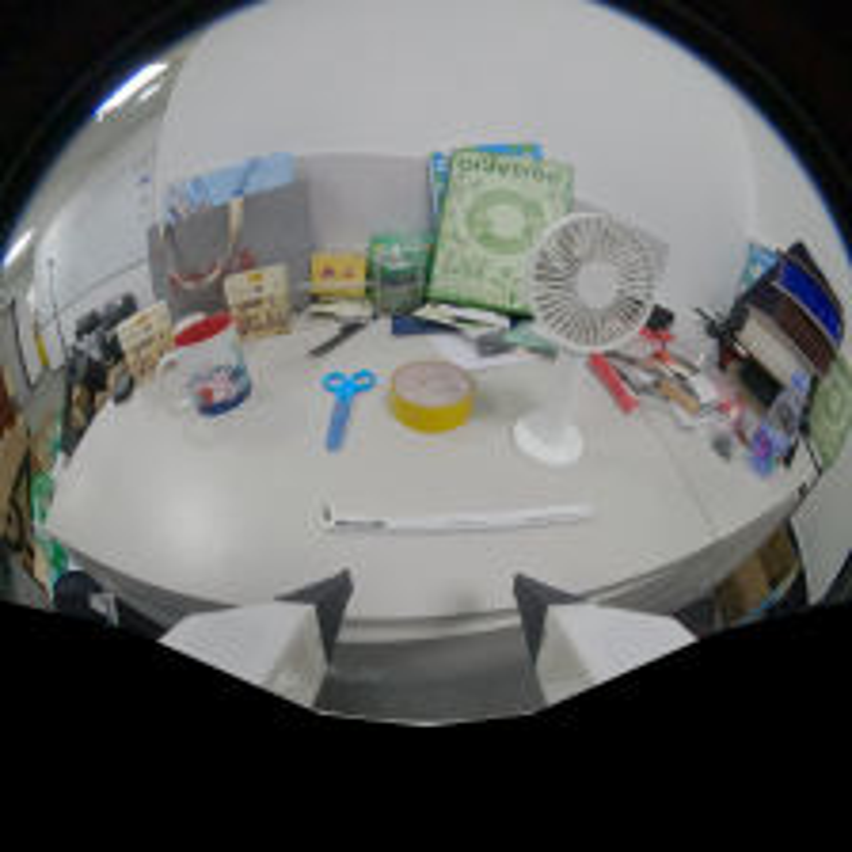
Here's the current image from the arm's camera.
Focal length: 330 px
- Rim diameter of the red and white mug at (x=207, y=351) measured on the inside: 68 mm
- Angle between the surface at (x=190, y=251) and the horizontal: 83°
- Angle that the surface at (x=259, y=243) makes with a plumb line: 4°
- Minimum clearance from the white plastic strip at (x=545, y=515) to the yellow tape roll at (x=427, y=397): 96 mm
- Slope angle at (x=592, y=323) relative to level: 81°
